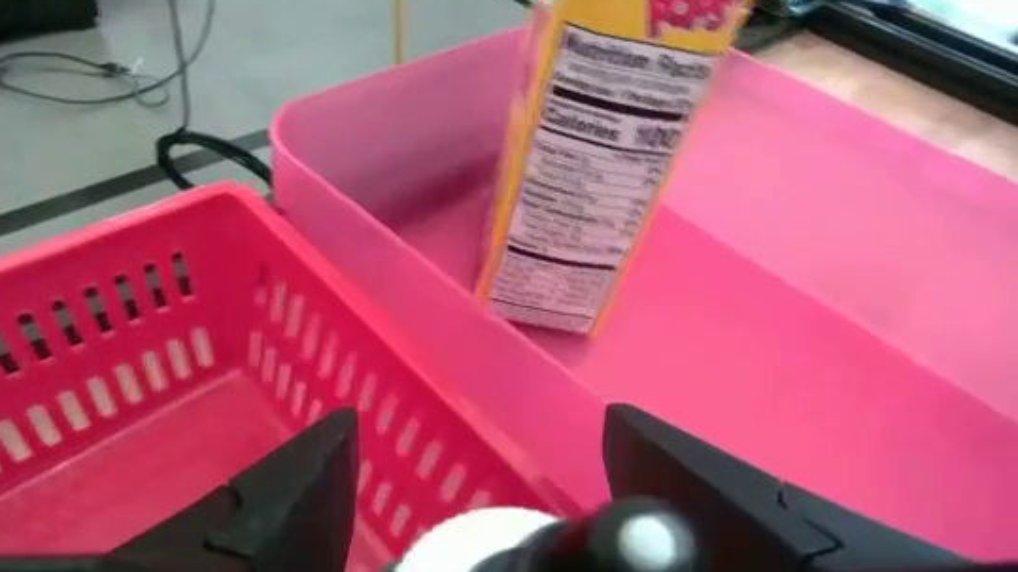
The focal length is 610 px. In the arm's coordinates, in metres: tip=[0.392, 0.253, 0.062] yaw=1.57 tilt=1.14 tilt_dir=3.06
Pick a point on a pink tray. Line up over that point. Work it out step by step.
Pink tray: pixel (814, 338)
Going straight down, the gripper lands at: (464, 460)
Gap right in the image ≈ 0.155 m
Gap up in the image ≈ 0.097 m
Image right, in the arm's axes = (cos(yaw), sin(yaw)) = (cos(1.57), sin(1.57)) = (0.001, 1.000)
Image up, in the arm's axes = (-sin(yaw), cos(yaw)) = (-1.000, 0.001)
Move = gap right · image right + gap up · image up = 0.155 · (0.001, 1.000) + 0.097 · (-1.000, 0.001) = (-0.097, 0.155) m
New position = tip + move = (0.392, 0.253) + (-0.097, 0.155) = (0.295, 0.408) m
Distance to move = √((-0.097)² + 0.155²) = 0.183 m
Lined up before moving (within 0.02 m)? 0.183 ≥ 0.02, so no
